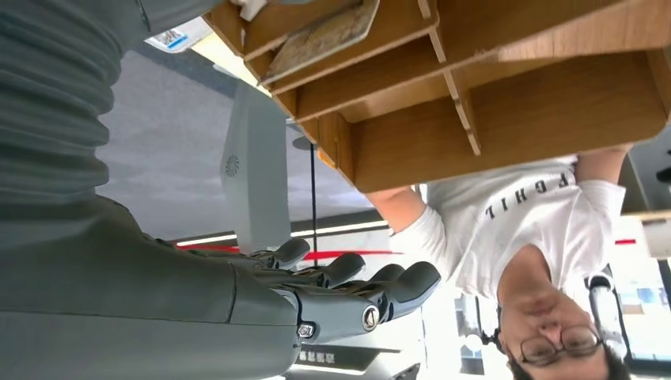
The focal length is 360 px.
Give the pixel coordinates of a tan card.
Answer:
[317, 36]

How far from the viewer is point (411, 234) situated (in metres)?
0.70

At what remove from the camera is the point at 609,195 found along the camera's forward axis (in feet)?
2.33

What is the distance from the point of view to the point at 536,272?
68.0 cm

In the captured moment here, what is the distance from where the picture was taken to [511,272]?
27.18 inches

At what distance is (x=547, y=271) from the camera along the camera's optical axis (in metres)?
0.70

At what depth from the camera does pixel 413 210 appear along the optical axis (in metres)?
0.68

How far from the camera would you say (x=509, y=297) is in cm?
68.6

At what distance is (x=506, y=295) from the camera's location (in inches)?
27.17

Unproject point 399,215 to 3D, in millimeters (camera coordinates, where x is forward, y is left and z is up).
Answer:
(672, -121, -51)

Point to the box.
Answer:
[490, 119]
